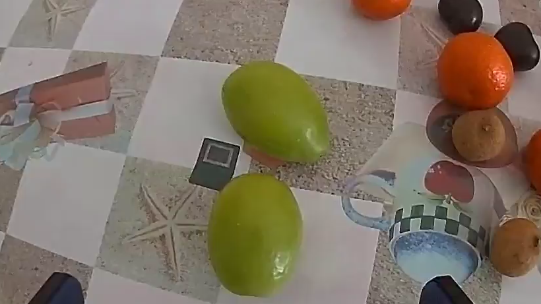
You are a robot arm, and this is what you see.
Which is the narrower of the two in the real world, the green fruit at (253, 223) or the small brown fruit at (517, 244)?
the small brown fruit
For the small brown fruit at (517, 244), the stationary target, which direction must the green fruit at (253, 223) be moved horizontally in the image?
right
